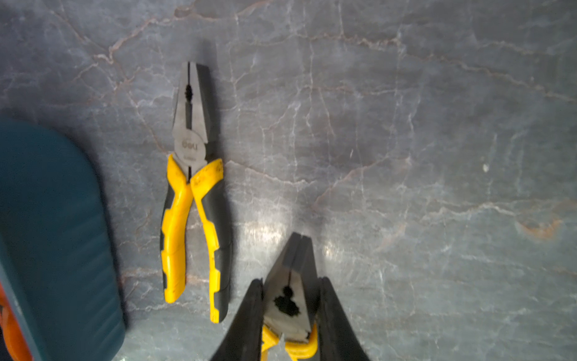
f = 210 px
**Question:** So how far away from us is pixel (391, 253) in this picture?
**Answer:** about 13.8 centimeters

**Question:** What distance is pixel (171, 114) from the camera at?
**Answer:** about 13.6 centimeters

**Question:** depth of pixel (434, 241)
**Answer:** about 13.1 centimeters

